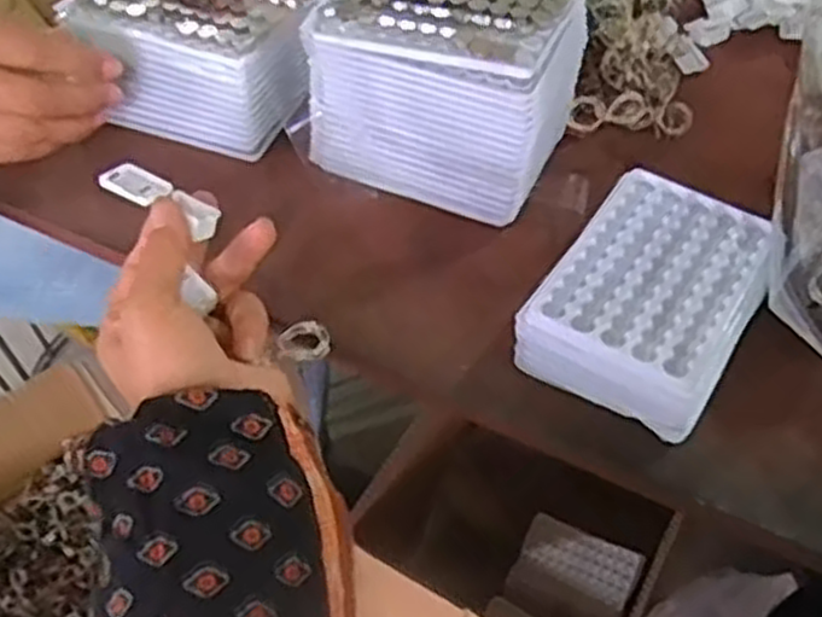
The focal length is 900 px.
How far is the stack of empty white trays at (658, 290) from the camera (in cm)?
45.7
